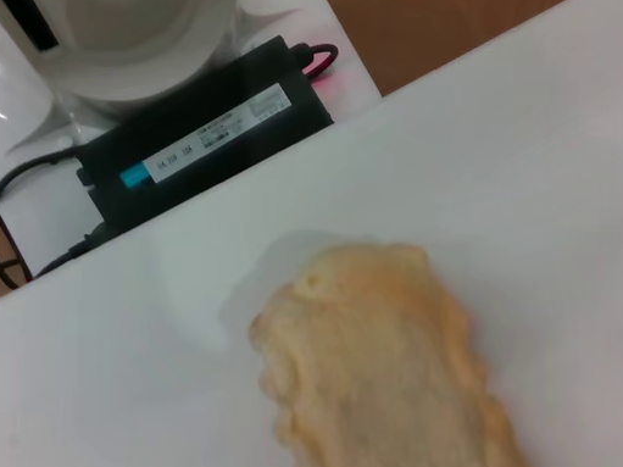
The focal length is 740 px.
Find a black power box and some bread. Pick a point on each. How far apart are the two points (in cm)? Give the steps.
Black power box: pixel (245, 112), depth ≈ 67.7 cm
Bread: pixel (391, 423), depth ≈ 19.0 cm
Difference across the image ≈ 17.8 cm
Depth difference = 67.7 - 19.0 = 48.7 cm
Straight-line distance = sqrt(difference across the image^2 + depth difference^2) = sqrt(17.8^2 + 48.7^2) = 51.9 cm
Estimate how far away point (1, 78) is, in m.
0.746
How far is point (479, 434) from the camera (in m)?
0.193
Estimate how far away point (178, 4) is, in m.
0.603
